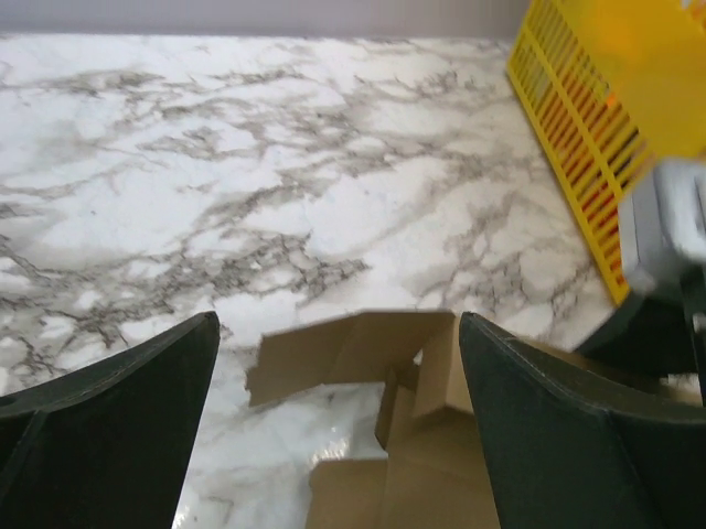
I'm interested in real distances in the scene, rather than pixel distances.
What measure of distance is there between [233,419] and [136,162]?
22.6 centimetres

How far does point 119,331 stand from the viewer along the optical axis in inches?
10.81

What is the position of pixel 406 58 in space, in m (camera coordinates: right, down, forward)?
(0.064, -0.269, 0.548)

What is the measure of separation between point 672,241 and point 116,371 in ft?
0.480

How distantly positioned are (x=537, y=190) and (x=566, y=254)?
0.084 metres

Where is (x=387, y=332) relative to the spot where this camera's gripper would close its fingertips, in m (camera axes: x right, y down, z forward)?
(0.024, 0.016, 0.090)

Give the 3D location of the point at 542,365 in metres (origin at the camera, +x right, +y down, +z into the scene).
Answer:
(0.042, 0.021, 0.096)

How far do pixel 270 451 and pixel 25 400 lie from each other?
0.202 meters

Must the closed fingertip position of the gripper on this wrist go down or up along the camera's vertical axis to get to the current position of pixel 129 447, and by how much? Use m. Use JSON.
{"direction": "down", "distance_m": 0.020}

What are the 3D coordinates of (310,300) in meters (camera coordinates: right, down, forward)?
(-0.034, 0.023, 0.321)

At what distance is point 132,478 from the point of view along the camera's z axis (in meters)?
0.094

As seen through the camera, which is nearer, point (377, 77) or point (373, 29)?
point (377, 77)

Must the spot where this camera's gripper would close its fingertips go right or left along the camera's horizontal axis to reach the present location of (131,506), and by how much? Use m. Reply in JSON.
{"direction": "left", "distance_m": 0.043}

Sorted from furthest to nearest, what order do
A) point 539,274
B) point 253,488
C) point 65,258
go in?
point 539,274 → point 65,258 → point 253,488

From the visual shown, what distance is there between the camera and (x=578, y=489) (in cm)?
7.1

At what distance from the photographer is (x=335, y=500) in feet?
0.817

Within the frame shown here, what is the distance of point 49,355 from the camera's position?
0.257m

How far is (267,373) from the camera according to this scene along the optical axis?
0.238 m

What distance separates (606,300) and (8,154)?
1.692 feet

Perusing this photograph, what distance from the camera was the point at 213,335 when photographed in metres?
0.144

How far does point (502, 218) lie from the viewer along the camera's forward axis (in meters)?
0.424

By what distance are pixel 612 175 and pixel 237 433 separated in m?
0.378

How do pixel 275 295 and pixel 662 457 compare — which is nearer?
pixel 662 457

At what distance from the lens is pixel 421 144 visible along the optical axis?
45.7cm

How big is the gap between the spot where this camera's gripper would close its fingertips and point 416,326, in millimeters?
98

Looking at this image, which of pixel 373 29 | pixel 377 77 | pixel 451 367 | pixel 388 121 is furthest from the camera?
pixel 373 29
